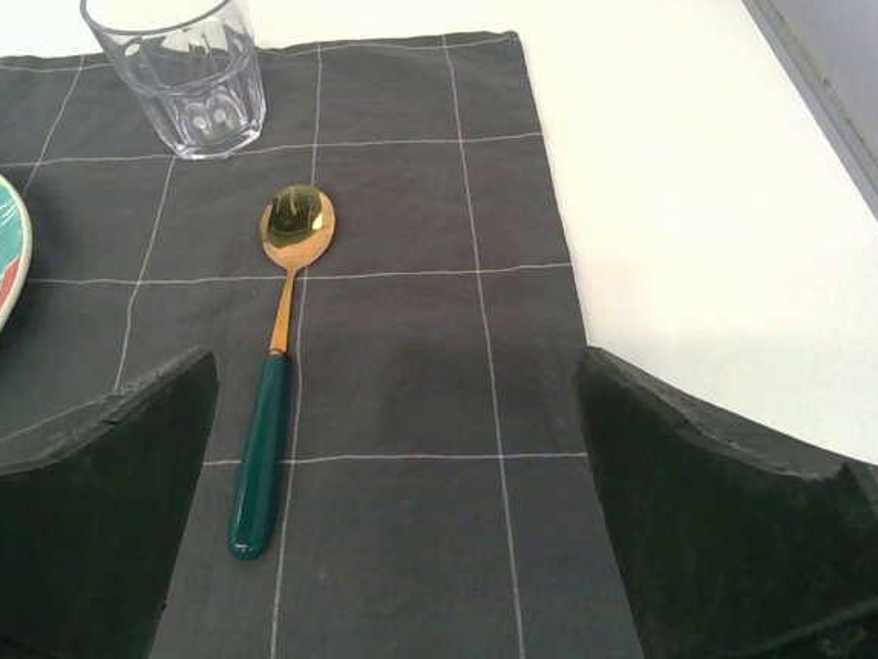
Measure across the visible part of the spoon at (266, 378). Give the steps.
Real size ≈ 17.8 cm
Edge pixels: (231, 552), (305, 186)
Apparent size = √((305 - 231)² + (552 - 186)²) = 373 px
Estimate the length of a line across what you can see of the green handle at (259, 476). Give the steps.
Real size ≈ 8.6 cm
Edge pixels: (246, 560), (280, 354)
Apparent size = √((280 - 246)² + (560 - 354)²) = 209 px
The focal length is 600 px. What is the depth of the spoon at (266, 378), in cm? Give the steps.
Distance from the camera = focal length · real size / apparent size = 600 · 17.8 / 373 = 28.6 cm
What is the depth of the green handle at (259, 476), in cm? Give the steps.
Distance from the camera = focal length · real size / apparent size = 600 · 8.6 / 209 = 24.7 cm
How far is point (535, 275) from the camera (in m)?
0.296
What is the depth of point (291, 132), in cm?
36.8
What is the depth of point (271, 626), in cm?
21.4
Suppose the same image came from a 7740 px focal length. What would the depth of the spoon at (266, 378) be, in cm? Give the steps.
Distance from the camera = focal length · real size / apparent size = 7740 · 17.8 / 373 = 369.4 cm
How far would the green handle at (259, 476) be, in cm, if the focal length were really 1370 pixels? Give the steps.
Distance from the camera = focal length · real size / apparent size = 1370 · 8.6 / 209 = 56.4 cm
